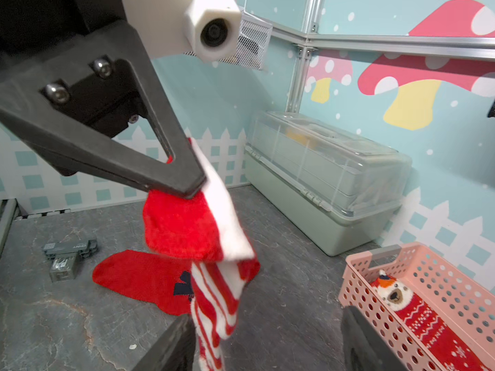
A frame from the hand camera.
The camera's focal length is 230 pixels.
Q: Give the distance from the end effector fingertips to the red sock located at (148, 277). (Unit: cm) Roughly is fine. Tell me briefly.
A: Approximately 36 cm.
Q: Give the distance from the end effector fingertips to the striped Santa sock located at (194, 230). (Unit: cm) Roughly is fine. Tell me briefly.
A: Approximately 5 cm.
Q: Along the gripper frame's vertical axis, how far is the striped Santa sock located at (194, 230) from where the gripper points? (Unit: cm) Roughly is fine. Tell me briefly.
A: Move the gripper 3 cm up.
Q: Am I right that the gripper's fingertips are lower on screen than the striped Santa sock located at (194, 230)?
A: Yes.
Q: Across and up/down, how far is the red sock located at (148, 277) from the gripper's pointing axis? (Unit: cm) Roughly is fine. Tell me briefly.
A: Move the gripper 19 cm left and 19 cm down.
